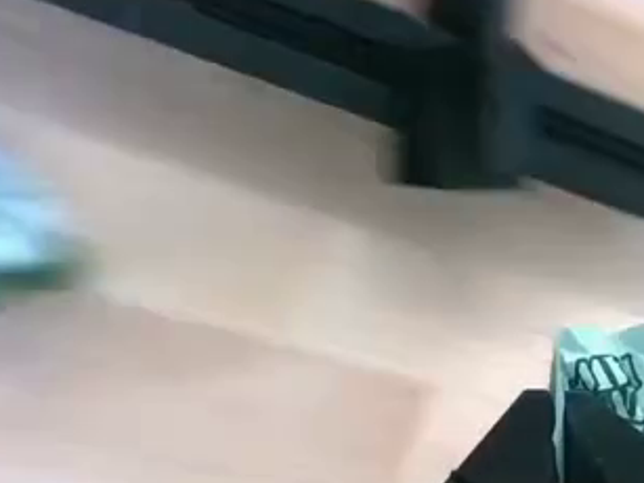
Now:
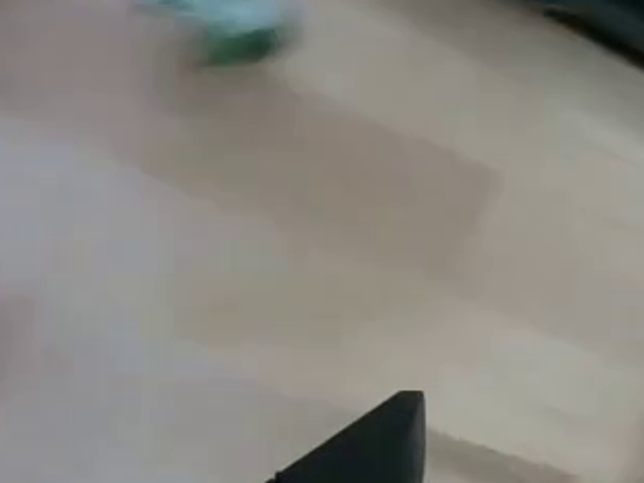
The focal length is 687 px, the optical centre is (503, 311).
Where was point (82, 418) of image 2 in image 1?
out of view
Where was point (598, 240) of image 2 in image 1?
hidden
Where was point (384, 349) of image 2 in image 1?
out of view
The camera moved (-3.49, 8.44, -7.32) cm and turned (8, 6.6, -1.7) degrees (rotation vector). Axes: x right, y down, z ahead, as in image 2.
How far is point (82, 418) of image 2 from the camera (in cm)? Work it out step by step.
Same point in image 1: out of view, so can't triangulate
Depth ≈ 20.2 cm
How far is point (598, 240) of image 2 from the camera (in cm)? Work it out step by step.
Same point in image 1: hidden, so can't triangulate
Depth ≈ 24.0 cm
